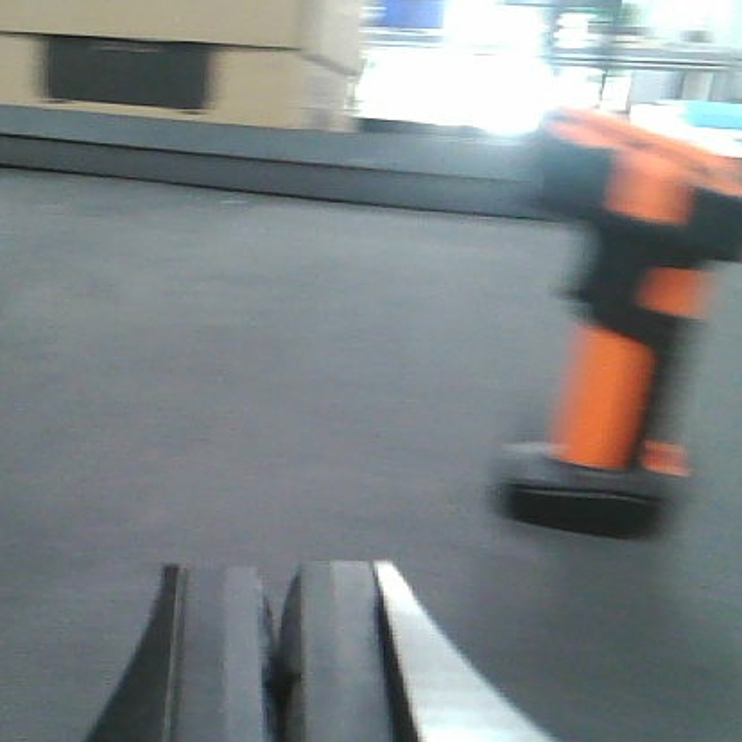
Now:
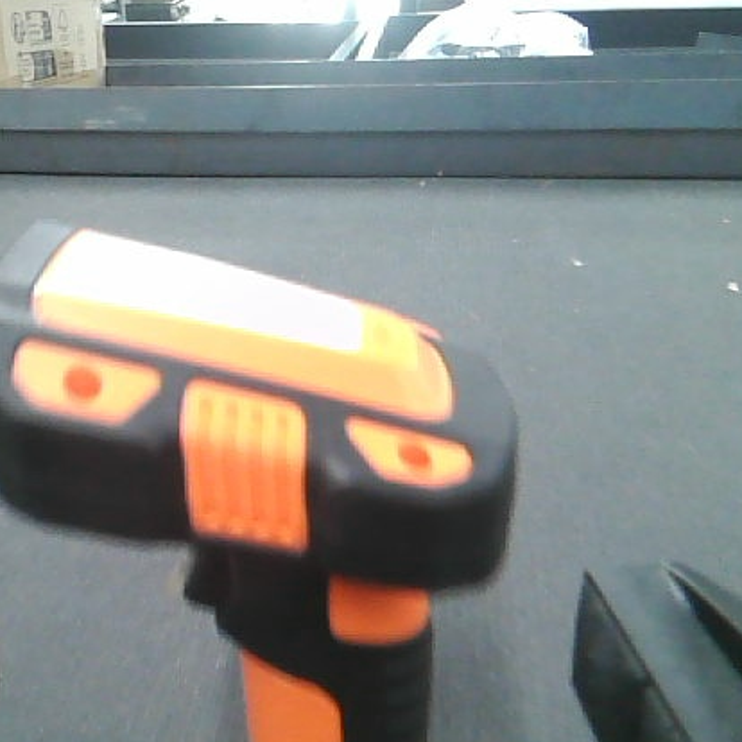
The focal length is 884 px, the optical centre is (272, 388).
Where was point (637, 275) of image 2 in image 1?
[372, 260]
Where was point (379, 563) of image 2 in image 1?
moved
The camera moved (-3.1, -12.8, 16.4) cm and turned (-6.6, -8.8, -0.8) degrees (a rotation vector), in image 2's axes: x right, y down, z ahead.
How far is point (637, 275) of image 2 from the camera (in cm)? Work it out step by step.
Same point in image 1: (372, 260)
Lens distortion: small
Without the rotation = (372, 260) rotated by (6.6, 8.8, 0.8) degrees = (520, 150)
Parallax in y = 150 - 275 = -125 px
Pixels from centre = 150 - 388 = -238 px
Depth = (focal length × move down - pixels from centre × move ahead) / parallax = (884 × (-12.8) - (-238) × 16.4) / (-125) = (-11315.2 - (-3903.2)) / (-125) = -7412 / (-125) = 59.3 cm
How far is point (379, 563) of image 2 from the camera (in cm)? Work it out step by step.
Same point in image 1: it moved, so can't triangulate
Depth ≈ 16.2 cm
